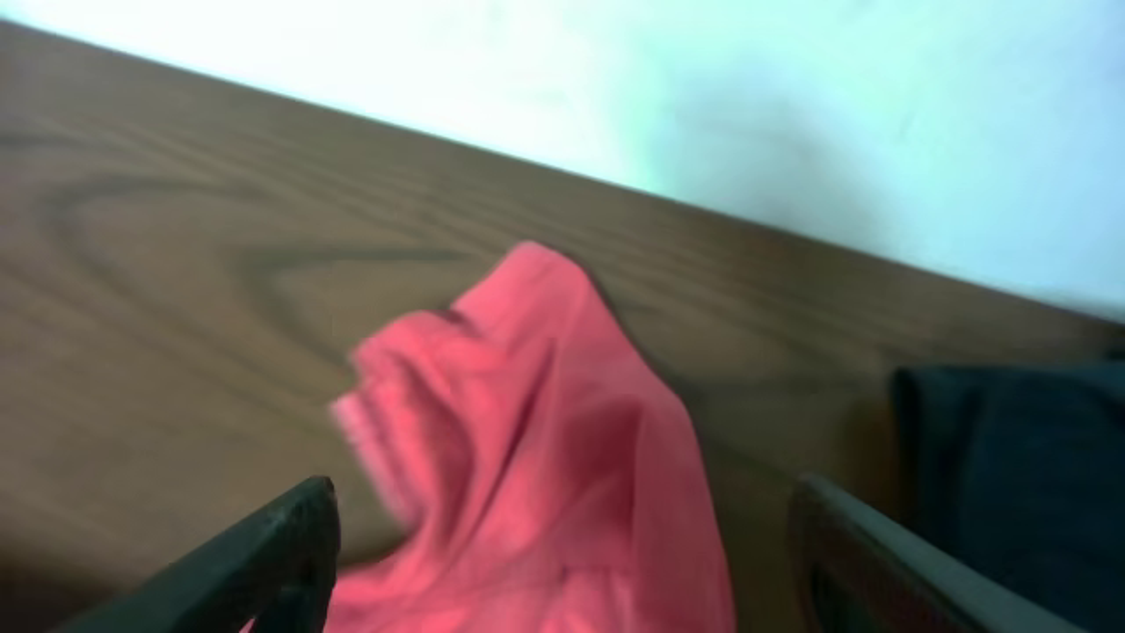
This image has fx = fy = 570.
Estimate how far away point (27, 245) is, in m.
0.27
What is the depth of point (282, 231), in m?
0.28
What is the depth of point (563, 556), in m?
0.21
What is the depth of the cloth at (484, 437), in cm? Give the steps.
Physical size ≈ 13.9 cm
Endpoints: (349, 438), (694, 436)
Size in pixels = √((694 − 349)² + (438 − 436)²) = 345 px
Depth = focal length × physical size / size in pixels = 570 × 13.9 / 345 = 23.0 cm
